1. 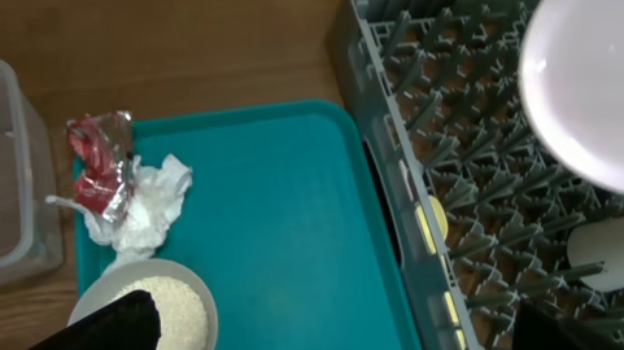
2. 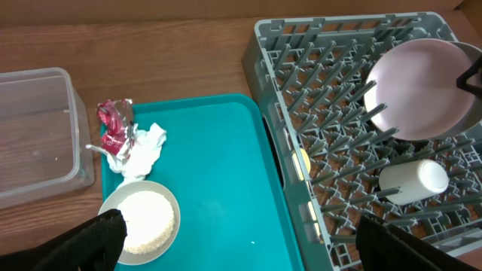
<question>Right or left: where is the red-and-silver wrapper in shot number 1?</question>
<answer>left</answer>
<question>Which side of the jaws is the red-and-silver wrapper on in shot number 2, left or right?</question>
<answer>left</answer>
